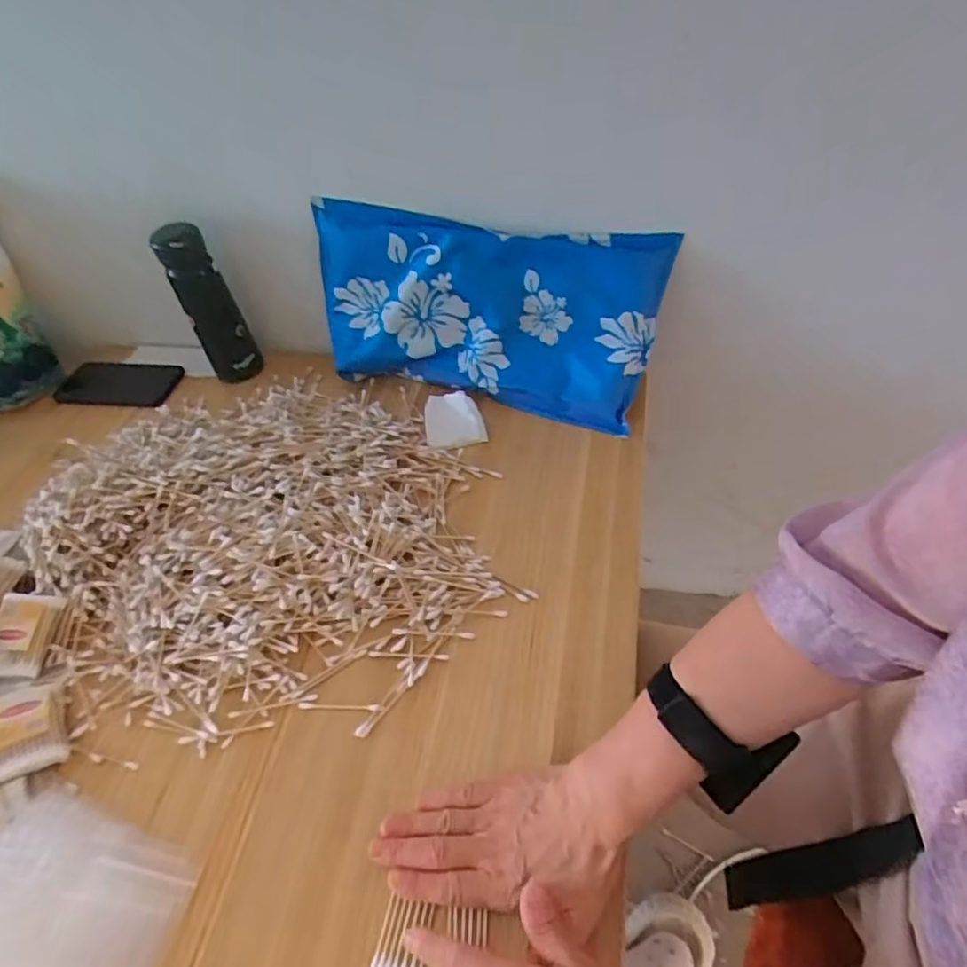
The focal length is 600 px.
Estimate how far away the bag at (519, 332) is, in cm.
65.4
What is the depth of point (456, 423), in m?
0.662
